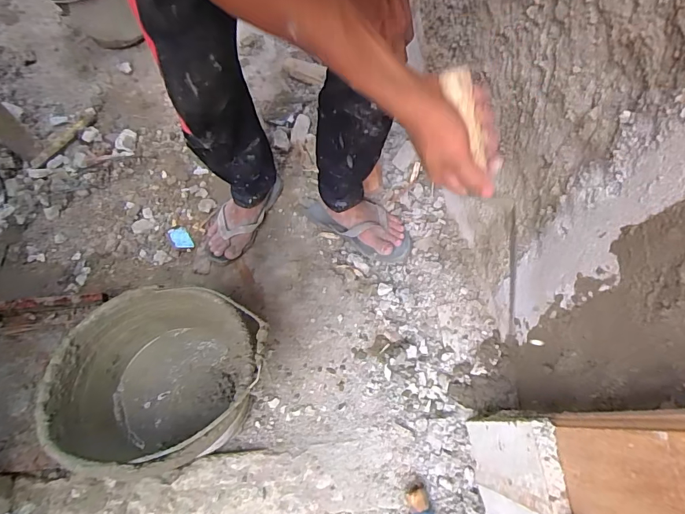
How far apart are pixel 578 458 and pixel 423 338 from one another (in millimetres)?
390

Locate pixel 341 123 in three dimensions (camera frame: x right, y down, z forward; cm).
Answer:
(-0.1, -22.4, 71.2)

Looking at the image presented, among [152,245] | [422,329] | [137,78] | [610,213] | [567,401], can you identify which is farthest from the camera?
[137,78]

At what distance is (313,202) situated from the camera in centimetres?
100.5

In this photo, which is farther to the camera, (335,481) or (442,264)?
(442,264)

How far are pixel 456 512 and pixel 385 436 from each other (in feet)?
0.500

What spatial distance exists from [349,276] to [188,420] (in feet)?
1.284

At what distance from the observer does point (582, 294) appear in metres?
0.490

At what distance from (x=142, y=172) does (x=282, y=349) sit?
0.582 meters

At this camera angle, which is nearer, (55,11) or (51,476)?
(51,476)

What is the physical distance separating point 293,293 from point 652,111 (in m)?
0.636

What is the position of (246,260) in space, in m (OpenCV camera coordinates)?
(-0.212, 0.007, 0.941)

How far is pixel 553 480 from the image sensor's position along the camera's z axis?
0.423 metres

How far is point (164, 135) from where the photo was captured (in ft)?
3.502

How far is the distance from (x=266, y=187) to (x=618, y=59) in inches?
26.23

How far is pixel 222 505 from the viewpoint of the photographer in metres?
0.688

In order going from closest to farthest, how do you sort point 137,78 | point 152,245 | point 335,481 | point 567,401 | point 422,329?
1. point 567,401
2. point 335,481
3. point 422,329
4. point 152,245
5. point 137,78

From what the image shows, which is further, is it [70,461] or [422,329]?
[422,329]

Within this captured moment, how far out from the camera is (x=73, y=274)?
3.171 ft

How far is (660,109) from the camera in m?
0.355

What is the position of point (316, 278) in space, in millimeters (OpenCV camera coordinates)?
(-53, 45, 873)

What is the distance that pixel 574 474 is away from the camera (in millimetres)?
405

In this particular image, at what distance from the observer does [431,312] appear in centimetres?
80.1
